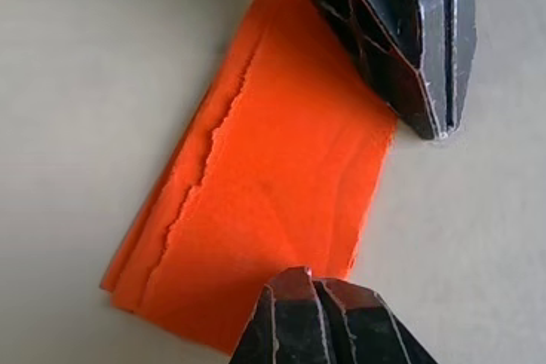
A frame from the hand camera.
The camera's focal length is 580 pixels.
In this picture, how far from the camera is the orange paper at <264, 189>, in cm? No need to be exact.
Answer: 11 centimetres.
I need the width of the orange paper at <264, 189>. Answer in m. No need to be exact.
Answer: 0.04 metres.
